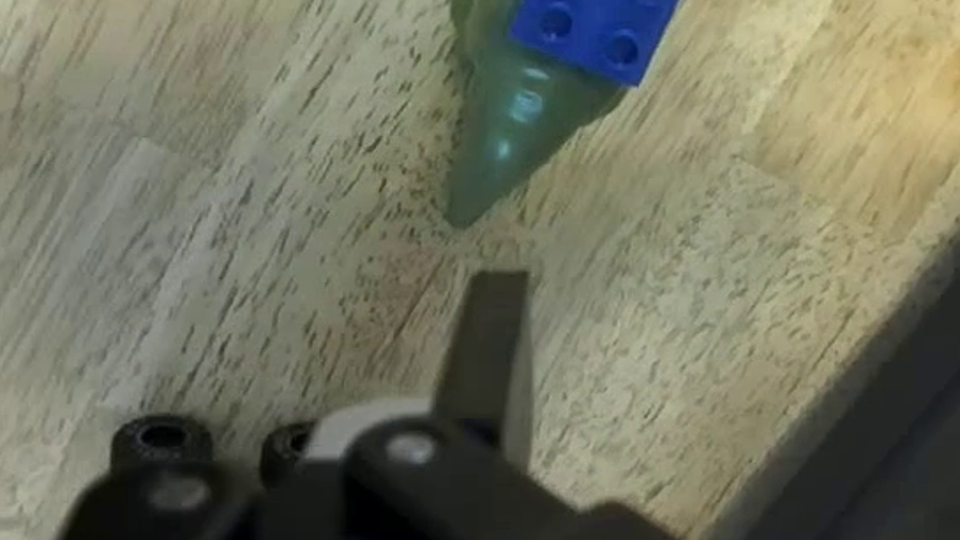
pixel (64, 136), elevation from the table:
0.0 centimetres
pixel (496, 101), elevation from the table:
4.7 centimetres
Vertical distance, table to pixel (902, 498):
5.6 centimetres
